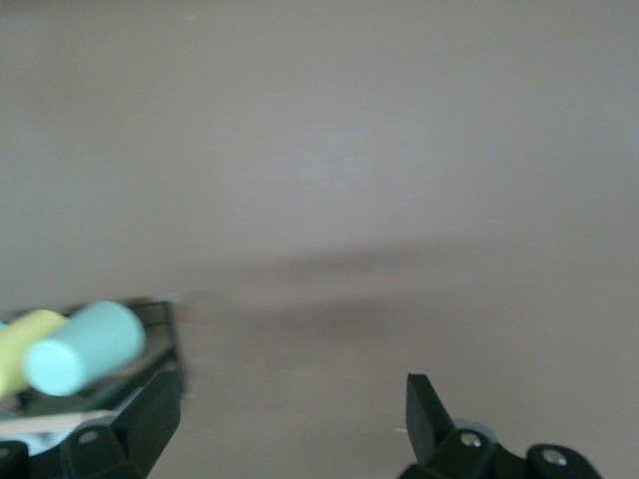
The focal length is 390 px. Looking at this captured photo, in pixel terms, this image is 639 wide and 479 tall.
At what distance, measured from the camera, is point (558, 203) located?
471 mm

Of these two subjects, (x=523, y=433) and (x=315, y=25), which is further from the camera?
(x=523, y=433)

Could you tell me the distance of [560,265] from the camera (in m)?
0.479

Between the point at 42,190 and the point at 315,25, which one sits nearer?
the point at 315,25

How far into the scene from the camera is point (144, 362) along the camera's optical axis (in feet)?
1.672

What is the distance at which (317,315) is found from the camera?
50.0 cm

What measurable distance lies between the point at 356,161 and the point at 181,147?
221mm

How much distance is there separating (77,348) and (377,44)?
0.457 metres

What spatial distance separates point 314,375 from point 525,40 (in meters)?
0.489

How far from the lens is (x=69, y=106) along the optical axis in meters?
0.484

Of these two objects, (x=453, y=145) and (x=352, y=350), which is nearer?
(x=453, y=145)

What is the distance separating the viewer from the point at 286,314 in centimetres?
50.2

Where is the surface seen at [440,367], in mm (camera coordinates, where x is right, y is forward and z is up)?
(154, 500, -165)

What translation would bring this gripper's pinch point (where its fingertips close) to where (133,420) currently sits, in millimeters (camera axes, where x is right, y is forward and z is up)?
(-46, -49, 6)

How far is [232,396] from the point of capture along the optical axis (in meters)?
0.517

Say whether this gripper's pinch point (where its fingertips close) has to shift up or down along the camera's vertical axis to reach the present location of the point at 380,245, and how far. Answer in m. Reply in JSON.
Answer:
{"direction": "up", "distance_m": 0.054}

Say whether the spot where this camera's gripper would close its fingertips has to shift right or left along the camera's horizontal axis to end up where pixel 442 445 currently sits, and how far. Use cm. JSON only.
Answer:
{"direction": "right", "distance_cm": 4.3}

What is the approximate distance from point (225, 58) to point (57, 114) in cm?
22.7

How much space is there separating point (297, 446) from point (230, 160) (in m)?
0.391

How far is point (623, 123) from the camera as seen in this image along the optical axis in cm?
45.8

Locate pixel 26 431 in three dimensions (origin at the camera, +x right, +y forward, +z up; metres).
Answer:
(-0.245, 0.317, -0.158)

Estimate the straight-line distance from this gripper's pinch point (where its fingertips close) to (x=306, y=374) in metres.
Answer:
0.365

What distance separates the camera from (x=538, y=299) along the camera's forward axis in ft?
1.592

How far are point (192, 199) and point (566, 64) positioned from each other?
0.482 metres

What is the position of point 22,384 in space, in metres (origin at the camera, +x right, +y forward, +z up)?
(-0.294, 0.375, -0.141)
